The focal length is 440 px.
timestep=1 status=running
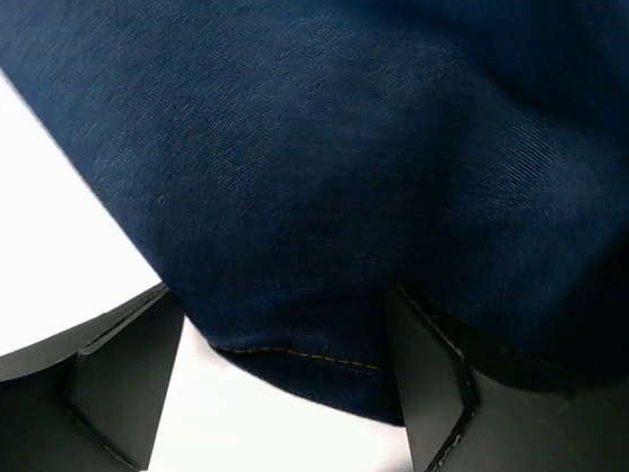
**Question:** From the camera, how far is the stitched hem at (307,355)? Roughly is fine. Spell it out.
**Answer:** one hundred forty-six millimetres

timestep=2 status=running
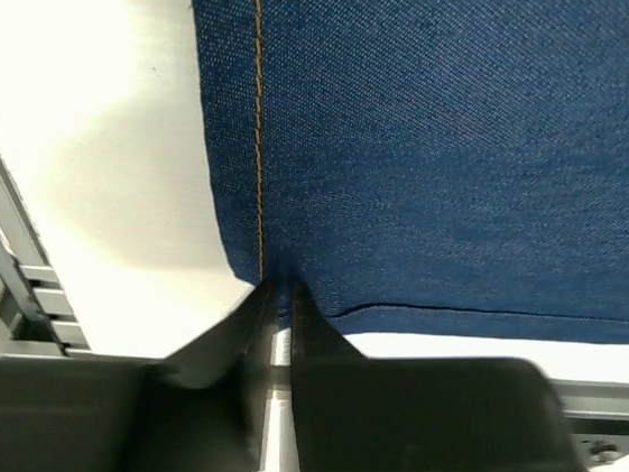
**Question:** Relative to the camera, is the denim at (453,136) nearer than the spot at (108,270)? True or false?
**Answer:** true

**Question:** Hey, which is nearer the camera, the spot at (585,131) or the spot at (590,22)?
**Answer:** the spot at (590,22)

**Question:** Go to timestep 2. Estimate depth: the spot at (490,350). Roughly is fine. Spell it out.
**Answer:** two hundred twenty-one millimetres

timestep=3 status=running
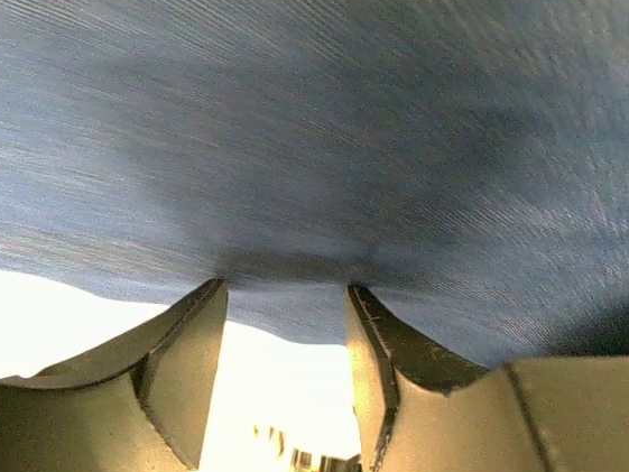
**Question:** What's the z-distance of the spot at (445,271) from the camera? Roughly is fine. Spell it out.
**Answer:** one hundred twenty-nine millimetres

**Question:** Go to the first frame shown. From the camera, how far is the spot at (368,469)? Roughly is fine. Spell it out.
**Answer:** one hundred ninety-one millimetres

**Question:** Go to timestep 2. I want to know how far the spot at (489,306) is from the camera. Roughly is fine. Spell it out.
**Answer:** one hundred ninety millimetres

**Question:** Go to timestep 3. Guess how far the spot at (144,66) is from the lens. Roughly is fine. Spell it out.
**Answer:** eighty-four millimetres

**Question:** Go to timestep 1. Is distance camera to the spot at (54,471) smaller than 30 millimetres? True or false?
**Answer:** false

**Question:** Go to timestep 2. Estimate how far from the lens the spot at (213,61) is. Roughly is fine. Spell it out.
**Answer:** one hundred five millimetres

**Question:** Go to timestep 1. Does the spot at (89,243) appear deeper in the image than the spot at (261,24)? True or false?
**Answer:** true

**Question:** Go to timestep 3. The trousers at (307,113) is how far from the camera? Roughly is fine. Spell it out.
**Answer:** eighty-seven millimetres

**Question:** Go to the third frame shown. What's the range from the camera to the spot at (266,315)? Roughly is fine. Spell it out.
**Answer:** one hundred ninety-three millimetres

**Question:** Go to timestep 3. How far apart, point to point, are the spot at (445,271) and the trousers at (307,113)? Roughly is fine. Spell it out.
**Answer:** sixty-seven millimetres

